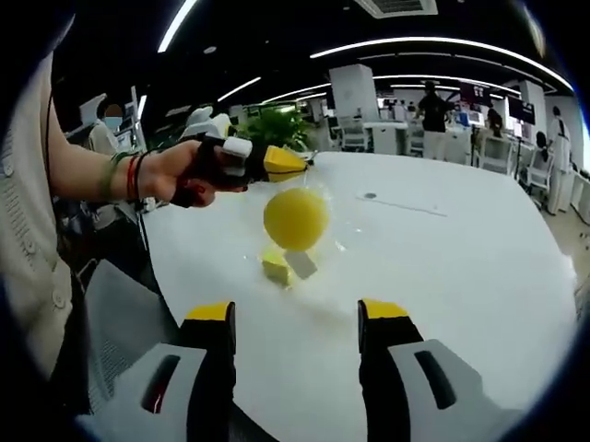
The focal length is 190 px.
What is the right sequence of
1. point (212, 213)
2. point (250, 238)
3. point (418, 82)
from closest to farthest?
point (250, 238) → point (212, 213) → point (418, 82)

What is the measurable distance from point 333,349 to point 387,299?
0.116 meters

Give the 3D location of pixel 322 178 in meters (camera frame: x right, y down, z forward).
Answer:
(0.110, -0.168, 0.806)

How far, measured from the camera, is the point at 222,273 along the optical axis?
391 mm

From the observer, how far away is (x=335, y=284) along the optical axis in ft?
1.037

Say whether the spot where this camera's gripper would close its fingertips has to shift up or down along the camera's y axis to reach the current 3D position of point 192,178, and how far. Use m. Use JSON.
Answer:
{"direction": "up", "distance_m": 0.107}

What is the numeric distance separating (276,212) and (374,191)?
47.2 centimetres

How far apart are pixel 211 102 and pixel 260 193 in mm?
6280

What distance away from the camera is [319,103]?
5083 mm

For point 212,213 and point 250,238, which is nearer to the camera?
point 250,238

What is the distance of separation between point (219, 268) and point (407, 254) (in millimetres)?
399

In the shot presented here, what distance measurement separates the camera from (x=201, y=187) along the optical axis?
0.224m

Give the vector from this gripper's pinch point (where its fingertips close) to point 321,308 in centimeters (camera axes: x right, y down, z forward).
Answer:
(2.8, 8.6, 15.2)

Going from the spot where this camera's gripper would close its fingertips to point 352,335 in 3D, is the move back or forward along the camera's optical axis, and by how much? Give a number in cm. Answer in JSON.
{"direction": "forward", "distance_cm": 9.8}

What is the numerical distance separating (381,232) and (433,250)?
132 mm

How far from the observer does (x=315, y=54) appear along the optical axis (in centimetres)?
324.9

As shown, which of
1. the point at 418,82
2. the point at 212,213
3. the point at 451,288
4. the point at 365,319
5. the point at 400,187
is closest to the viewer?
the point at 365,319

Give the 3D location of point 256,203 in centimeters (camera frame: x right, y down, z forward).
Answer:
(-14.3, -5.4, 70.1)

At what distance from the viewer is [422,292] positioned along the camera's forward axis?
251 millimetres

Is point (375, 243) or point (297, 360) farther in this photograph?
point (375, 243)

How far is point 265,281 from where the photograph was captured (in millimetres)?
353

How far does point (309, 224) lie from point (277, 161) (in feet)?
0.265

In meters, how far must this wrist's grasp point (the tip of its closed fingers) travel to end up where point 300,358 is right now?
0.156

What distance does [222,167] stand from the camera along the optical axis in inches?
8.60

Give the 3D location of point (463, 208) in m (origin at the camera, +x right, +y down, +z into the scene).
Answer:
(0.487, -0.027, 0.411)

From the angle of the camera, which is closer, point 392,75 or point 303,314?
point 303,314

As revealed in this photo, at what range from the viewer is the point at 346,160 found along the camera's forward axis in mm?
1003
